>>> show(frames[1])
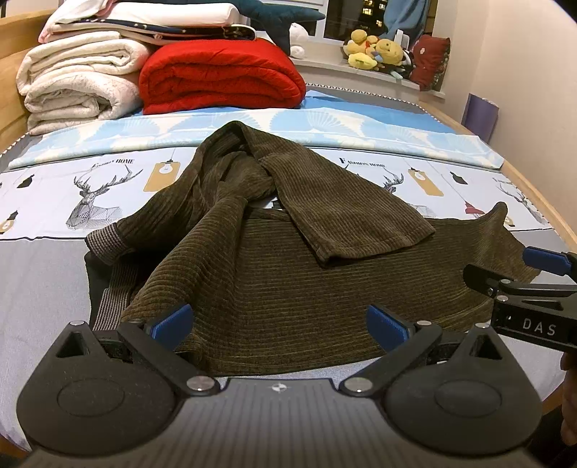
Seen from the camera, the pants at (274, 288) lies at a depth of 13.1 inches.
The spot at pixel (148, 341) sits 3.0 inches from the camera.
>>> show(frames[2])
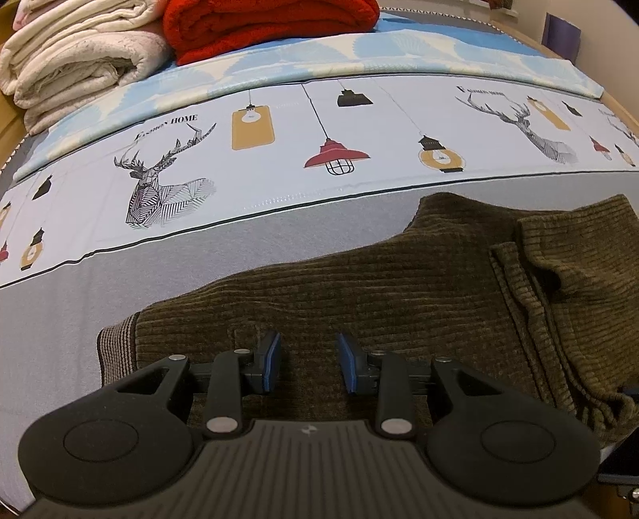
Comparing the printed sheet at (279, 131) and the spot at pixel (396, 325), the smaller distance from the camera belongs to the spot at pixel (396, 325).
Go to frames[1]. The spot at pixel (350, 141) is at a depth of 27.6 inches.
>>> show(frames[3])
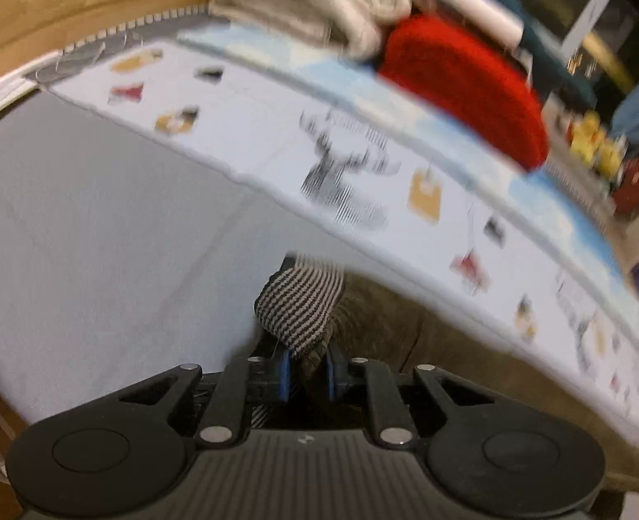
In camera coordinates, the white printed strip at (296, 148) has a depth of 16.8 inches.
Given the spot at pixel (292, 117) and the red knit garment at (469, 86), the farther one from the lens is the red knit garment at (469, 86).
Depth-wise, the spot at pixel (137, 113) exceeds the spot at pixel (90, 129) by 1.9 inches.
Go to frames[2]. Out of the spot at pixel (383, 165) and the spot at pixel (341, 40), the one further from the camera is the spot at pixel (341, 40).
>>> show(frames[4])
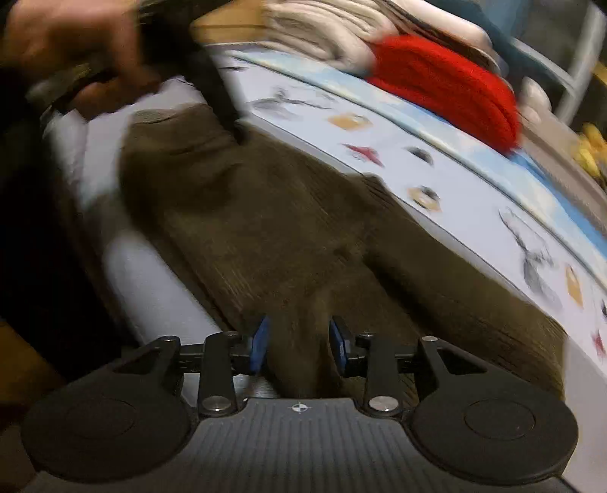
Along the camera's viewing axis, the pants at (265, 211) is 11.4 inches out.
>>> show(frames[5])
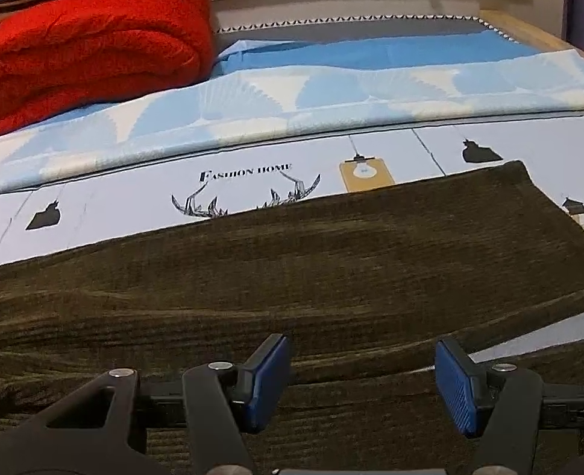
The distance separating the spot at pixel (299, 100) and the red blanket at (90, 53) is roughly 17.6 inches.
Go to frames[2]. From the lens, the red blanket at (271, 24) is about 22.6 inches away.
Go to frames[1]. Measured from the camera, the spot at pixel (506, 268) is 15.5 inches away.
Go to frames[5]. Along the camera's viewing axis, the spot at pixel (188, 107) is 31.3 inches out.
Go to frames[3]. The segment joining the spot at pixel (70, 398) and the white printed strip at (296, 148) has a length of 16.3 inches.
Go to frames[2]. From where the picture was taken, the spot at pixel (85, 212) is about 13.2 inches away.
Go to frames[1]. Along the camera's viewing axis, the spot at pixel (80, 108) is 26.6 inches out.
